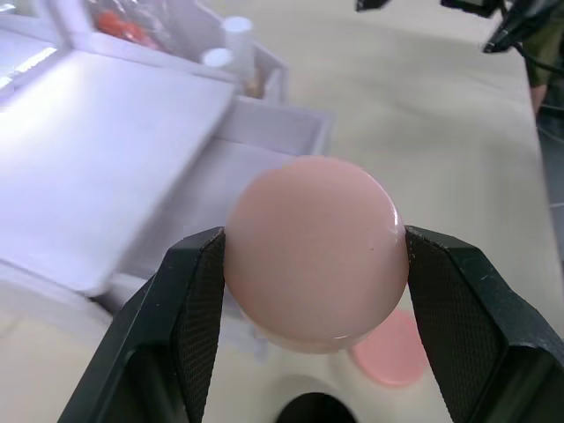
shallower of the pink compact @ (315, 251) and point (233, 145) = pink compact @ (315, 251)
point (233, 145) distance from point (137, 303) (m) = 0.195
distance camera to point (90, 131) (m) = 0.202
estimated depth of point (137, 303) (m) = 0.064
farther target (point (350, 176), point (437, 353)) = point (350, 176)
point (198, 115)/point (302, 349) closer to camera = point (302, 349)
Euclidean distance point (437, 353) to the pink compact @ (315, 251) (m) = 0.038
